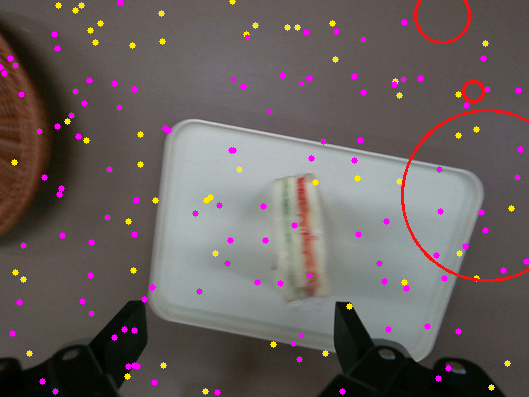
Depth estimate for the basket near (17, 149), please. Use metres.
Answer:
Roughly 0.382 m
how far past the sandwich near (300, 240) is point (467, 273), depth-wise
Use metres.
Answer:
Roughly 0.064 m
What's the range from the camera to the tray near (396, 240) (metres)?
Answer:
Roughly 0.399 m
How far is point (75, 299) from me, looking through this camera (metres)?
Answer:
Roughly 0.439 m
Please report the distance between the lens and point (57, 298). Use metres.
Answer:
Roughly 0.440 m
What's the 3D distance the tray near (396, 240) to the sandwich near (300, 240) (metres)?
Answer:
Roughly 0.140 m
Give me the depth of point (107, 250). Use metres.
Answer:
Roughly 0.422 m
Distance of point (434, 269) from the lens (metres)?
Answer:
Roughly 0.405 m
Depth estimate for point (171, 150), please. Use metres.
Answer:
Roughly 0.389 m
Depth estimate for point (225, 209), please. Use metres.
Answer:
Roughly 0.402 m
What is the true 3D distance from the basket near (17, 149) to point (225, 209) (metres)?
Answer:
Roughly 0.258 m
